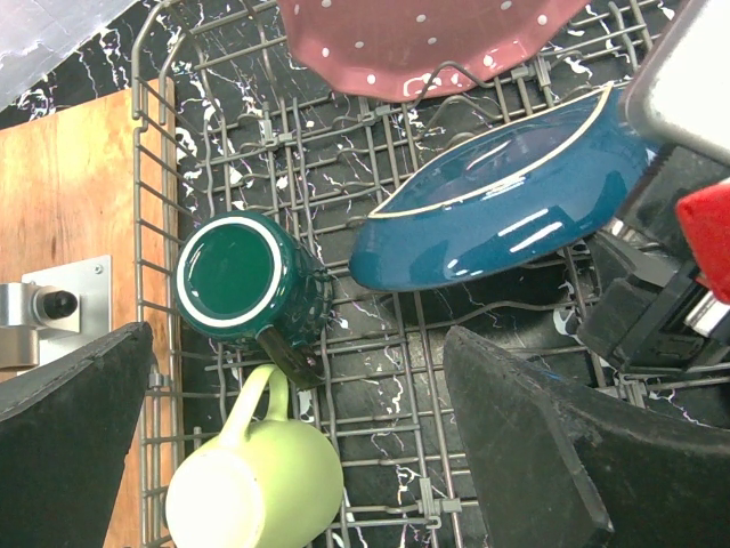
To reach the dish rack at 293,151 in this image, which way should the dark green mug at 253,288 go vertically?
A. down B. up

B.

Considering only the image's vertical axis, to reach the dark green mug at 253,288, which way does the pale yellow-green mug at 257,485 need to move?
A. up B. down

A.

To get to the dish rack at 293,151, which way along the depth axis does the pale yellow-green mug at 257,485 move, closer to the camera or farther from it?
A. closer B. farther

B.

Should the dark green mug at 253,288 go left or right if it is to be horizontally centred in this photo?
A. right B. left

A.

